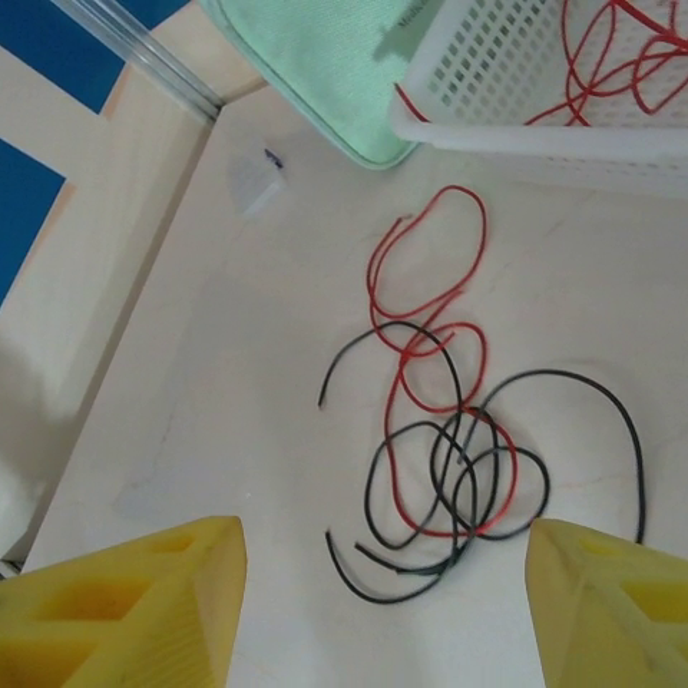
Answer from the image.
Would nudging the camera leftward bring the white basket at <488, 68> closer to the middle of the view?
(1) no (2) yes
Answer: (1)
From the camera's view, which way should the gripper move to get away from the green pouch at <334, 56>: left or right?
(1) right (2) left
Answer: (1)
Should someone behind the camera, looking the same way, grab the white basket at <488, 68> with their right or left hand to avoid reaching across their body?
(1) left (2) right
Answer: (2)
